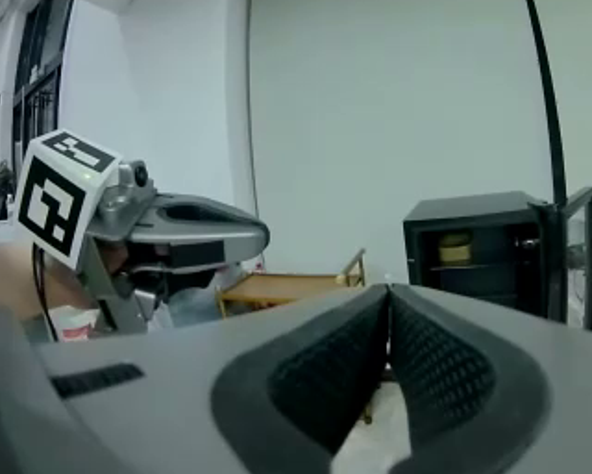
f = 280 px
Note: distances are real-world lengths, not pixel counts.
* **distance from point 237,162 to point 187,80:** 0.67 m
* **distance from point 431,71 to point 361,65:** 0.41 m
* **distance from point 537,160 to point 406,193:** 0.76 m
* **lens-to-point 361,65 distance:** 1.34 m
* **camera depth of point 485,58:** 1.02 m
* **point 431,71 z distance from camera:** 1.17 m
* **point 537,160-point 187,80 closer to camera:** point 537,160
